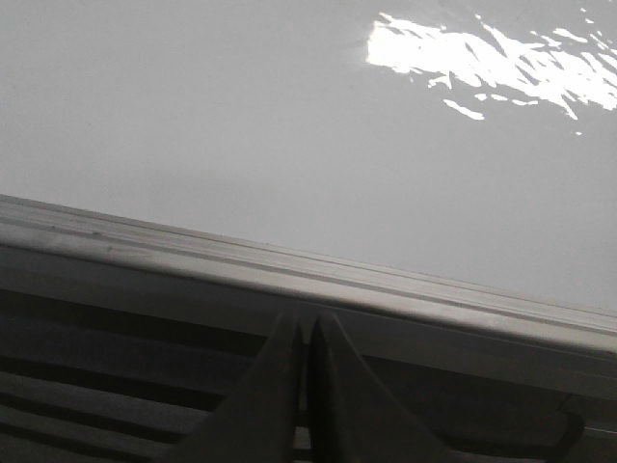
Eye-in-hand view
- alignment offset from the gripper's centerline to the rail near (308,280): right by 0.001 meters, then down by 0.023 meters
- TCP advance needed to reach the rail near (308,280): 0.075 meters
